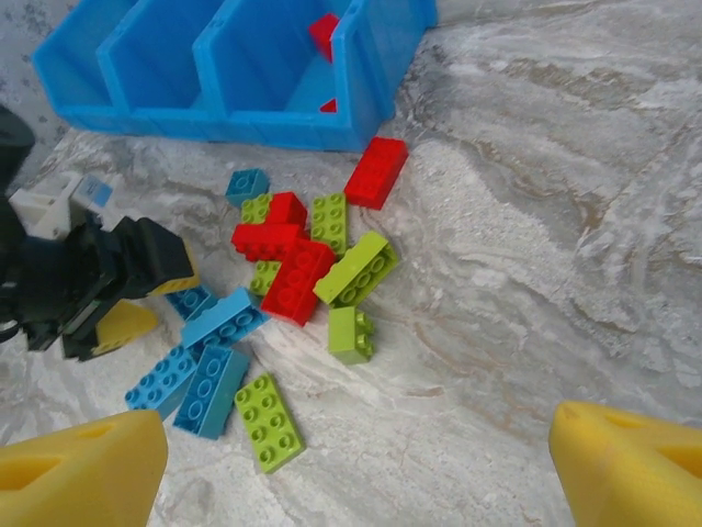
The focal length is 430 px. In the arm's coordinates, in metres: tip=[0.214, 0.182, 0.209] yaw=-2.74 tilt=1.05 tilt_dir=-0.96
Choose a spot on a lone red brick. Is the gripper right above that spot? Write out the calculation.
Lone red brick: pixel (376, 171)
Spot straight below the gripper: (473, 492)
Offset right in the picture ≈ -0.038 m
Offset up in the picture ≈ 0.242 m
Picture right, in the arm's axes = (cos(yaw), sin(yaw)) = (cos(-2.74), sin(-2.74)) = (-0.920, -0.391)
Picture up, in the arm's axes = (-sin(yaw), cos(yaw)) = (0.391, -0.920)
Move = offset right × picture right + offset up × picture up = -0.038 × (-0.920, -0.391) + 0.242 × (0.391, -0.920) = (0.130, -0.208) m
New position = tip + move = (0.214, 0.182) + (0.130, -0.208) = (0.344, -0.026) m
Length of the move = √(0.130² + (-0.208)²) = 0.245 m
Lined up (within 0.02 m)? 0.245 ≥ 0.02, so no
